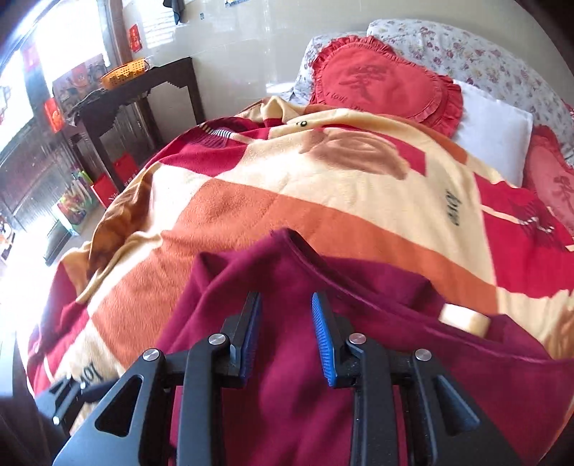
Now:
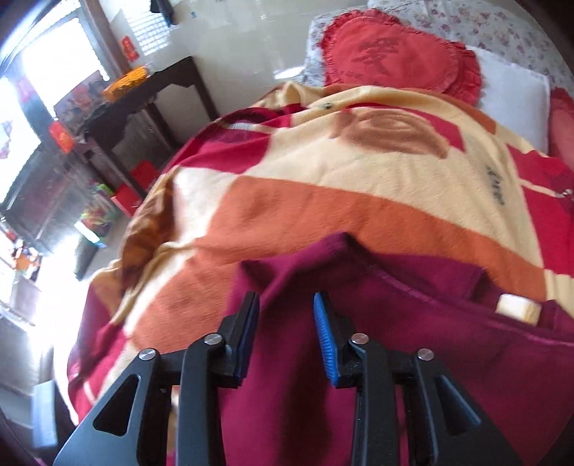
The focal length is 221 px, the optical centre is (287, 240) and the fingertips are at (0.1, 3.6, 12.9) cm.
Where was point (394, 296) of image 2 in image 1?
[334, 299]
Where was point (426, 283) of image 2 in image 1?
[368, 288]
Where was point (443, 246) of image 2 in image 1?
[387, 255]
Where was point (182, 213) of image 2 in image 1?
[155, 206]
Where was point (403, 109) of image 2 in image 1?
[373, 133]
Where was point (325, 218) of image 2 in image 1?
[281, 222]
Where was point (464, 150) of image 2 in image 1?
[425, 174]
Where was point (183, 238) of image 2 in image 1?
[153, 229]
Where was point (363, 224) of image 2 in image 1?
[314, 230]
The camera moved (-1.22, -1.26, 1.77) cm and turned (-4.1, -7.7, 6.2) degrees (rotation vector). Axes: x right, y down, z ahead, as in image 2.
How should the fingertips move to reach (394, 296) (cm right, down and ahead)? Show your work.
Same point in image 1: (334, 299)
Lens distortion: too large to triangulate
Depth ~ 12.0 cm
Right of the camera ~ 6.5 cm
Down from the camera ~ 3.4 cm
Offset = (right, down, depth) - fingertips = (6.5, 3.4, 12.0) - (0.1, 3.6, 12.9) = (6.4, -0.2, -0.9) cm
Is that point where the fingertips would close? no
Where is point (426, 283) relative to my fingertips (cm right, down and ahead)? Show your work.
Same point in image 1: (368, 288)
Lens distortion: too large to triangulate
Depth ~ 11.4 cm
Right of the camera ~ 8.5 cm
Down from the camera ~ 2.6 cm
Offset = (right, down, depth) - fingertips = (8.5, 2.6, 11.4) - (0.1, 3.6, 12.9) = (8.4, -1.0, -1.5) cm
Is that point where the fingertips would close? no
